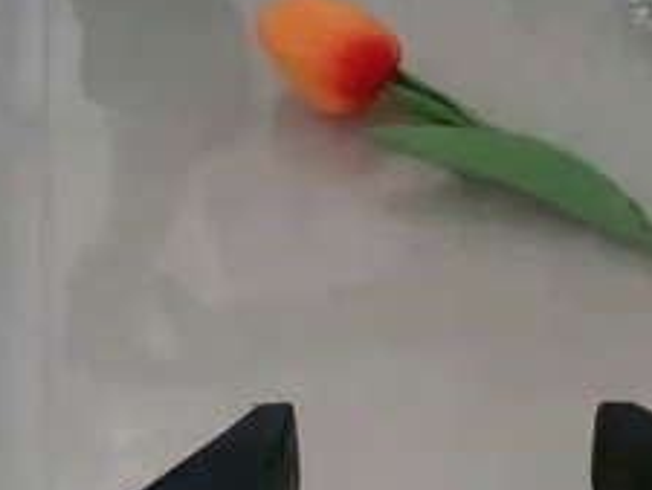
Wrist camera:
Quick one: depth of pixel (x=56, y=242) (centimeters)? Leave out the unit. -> 28.6
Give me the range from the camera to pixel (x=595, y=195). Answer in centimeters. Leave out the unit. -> 27.7
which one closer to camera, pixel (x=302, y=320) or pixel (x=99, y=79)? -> pixel (x=302, y=320)
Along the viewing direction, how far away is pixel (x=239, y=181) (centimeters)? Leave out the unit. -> 29.7
